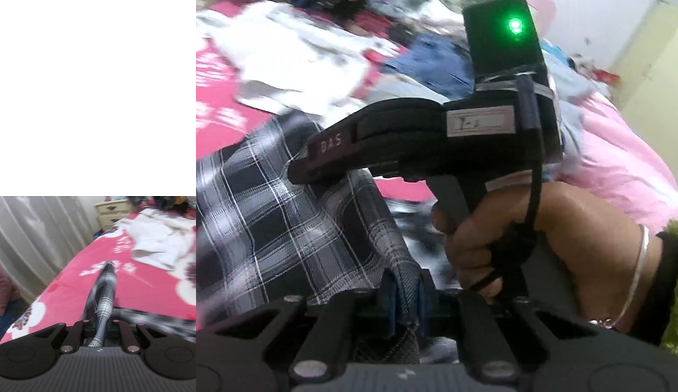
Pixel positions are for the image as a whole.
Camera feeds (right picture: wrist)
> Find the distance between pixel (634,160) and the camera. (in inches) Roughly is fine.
It's roughly 28 inches from the lens.
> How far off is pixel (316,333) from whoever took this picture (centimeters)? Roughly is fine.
Estimated at 7 centimeters.
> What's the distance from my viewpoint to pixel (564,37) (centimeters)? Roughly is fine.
Looks like 171 centimeters.
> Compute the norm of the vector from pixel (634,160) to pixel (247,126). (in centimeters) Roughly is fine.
roughly 84 centimeters
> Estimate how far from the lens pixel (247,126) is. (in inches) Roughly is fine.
15 inches or so.
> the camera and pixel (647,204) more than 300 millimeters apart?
yes
